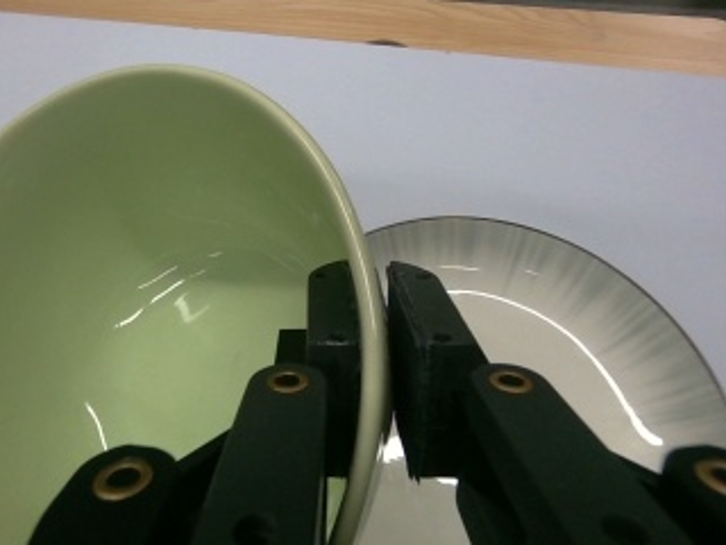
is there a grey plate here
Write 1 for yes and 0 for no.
1
